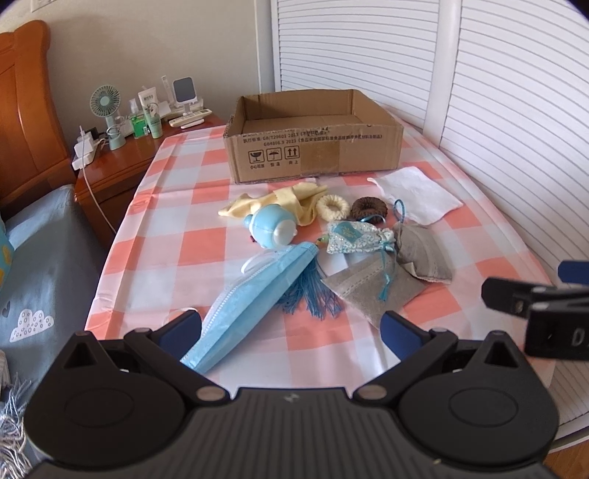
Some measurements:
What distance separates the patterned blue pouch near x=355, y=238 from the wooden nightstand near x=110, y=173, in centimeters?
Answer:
Roughly 63.8 centimeters in a straight line.
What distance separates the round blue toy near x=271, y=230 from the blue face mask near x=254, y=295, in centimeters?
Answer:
Roughly 7.1 centimeters in a straight line.
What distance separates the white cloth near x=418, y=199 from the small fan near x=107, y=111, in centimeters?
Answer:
Roughly 86.2 centimeters in a straight line.
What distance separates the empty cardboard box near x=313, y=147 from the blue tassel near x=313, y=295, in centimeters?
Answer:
Roughly 20.9 centimeters in a straight line.
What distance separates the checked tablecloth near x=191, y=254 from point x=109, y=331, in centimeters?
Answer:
Roughly 12.9 centimeters in a straight line.
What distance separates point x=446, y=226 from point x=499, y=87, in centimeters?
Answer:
Roughly 31.8 centimeters in a straight line.
